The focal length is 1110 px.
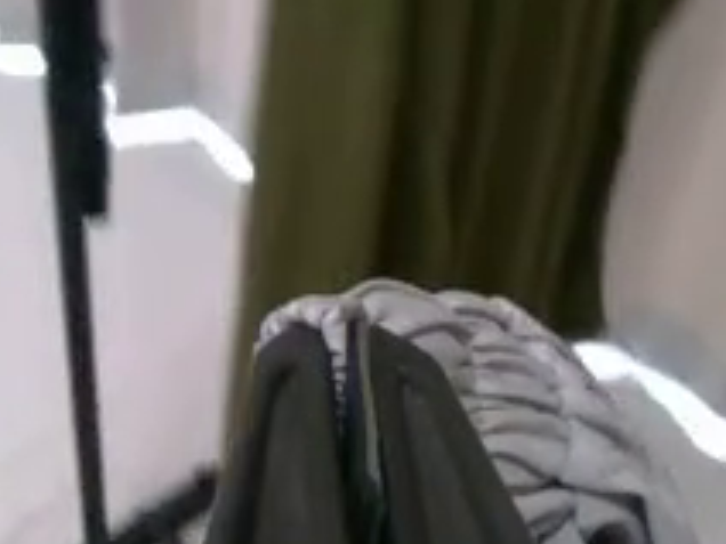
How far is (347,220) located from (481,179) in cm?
10.3

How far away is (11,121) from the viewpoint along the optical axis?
1.781 meters

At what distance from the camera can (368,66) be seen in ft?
1.651

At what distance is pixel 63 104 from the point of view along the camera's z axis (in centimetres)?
81.5

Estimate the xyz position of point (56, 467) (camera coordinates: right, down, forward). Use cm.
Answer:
(-35.1, 22.2, 122.9)

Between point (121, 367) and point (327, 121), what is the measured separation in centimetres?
92.6

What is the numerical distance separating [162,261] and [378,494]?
1425 mm

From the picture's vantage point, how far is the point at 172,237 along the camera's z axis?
1.583 meters

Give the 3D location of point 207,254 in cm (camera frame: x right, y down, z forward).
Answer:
(-22.2, -2.3, 156.5)

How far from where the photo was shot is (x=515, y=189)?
634 mm

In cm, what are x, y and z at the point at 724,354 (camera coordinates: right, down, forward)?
(43.2, 10.2, 138.6)

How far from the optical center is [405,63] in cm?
52.3

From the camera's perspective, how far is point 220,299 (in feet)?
4.914

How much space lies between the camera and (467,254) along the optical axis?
631 mm

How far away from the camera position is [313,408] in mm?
153

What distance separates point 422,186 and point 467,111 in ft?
0.144
